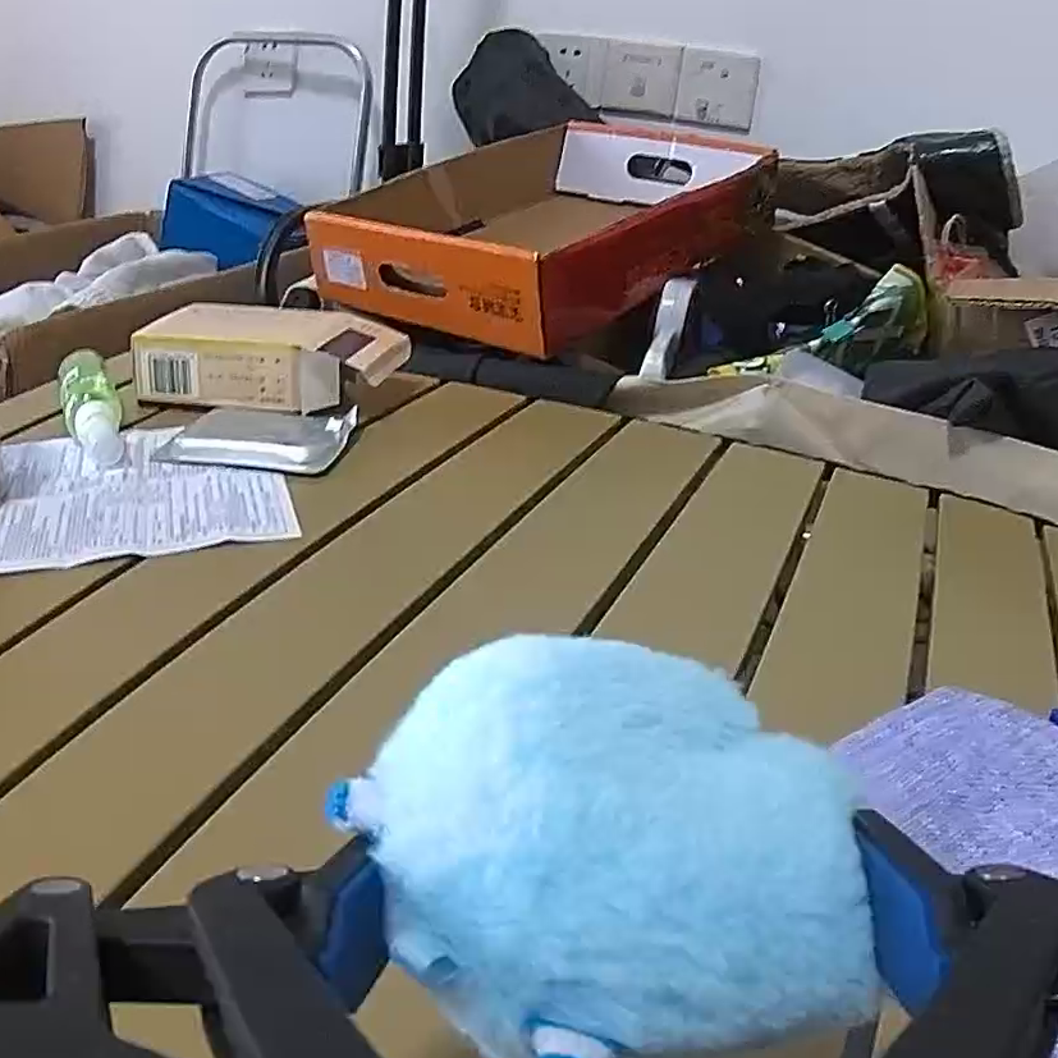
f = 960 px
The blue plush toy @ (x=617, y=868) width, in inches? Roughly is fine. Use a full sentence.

The blue plush toy @ (x=617, y=868) measures 3 in across.

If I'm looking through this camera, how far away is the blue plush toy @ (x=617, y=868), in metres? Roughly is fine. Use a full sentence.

The blue plush toy @ (x=617, y=868) sits 0.12 m from the camera.

